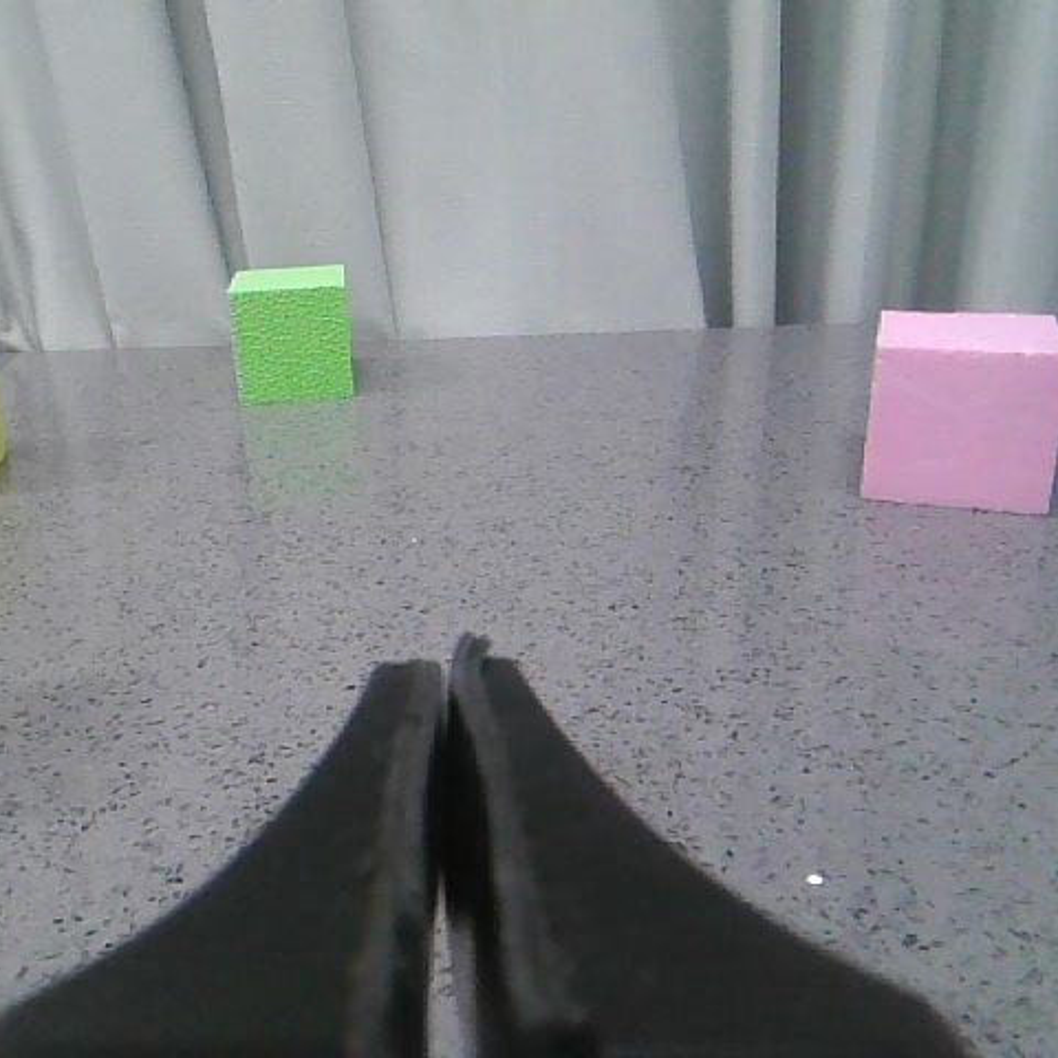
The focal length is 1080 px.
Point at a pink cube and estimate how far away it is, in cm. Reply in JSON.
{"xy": [966, 384], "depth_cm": 38.4}
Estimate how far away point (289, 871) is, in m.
0.074
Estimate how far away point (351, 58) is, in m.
0.639
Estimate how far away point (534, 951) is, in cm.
6.6
